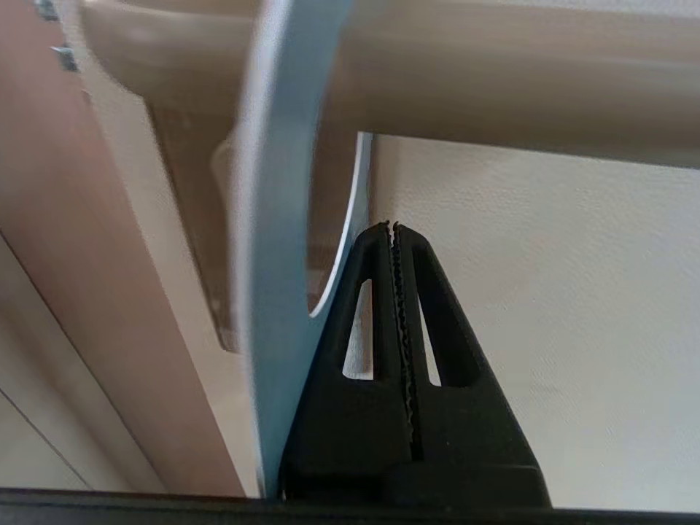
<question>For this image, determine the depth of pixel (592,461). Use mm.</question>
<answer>I'd estimate 253 mm.</answer>
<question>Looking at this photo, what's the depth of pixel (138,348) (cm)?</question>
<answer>Approximately 58.2 cm.</answer>
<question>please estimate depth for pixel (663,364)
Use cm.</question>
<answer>Its depth is about 19.2 cm.</answer>
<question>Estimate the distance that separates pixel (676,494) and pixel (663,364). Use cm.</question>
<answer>About 11.7 cm.</answer>
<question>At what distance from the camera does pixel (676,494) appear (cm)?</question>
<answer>Roughly 25.6 cm from the viewpoint.</answer>
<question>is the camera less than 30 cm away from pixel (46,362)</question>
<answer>No</answer>
